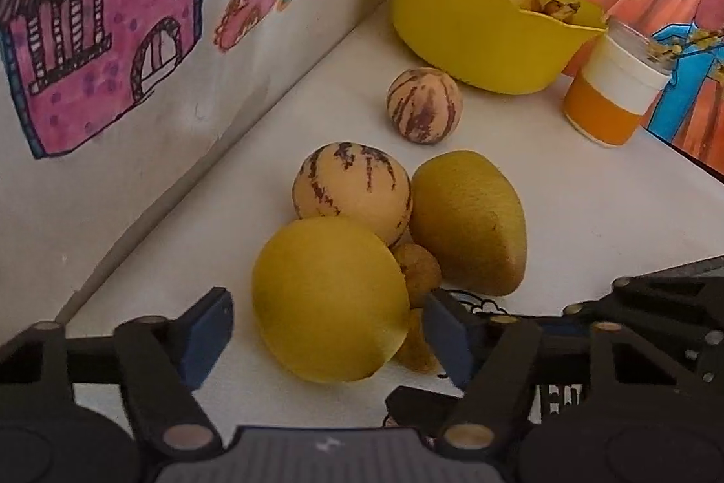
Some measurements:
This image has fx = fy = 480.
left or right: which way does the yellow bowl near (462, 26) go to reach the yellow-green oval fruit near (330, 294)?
left

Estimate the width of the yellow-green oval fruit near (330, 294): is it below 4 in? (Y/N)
Y

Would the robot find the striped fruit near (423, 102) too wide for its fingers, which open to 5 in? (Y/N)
N

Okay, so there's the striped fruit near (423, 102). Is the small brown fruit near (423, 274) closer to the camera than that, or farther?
closer

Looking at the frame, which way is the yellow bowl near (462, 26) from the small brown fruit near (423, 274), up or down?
up

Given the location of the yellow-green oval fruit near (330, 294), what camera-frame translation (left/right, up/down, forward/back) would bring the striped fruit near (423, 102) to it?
left 2.3 in / down 3.3 in / back 5.8 in

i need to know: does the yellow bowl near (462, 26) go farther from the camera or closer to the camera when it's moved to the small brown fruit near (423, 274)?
closer

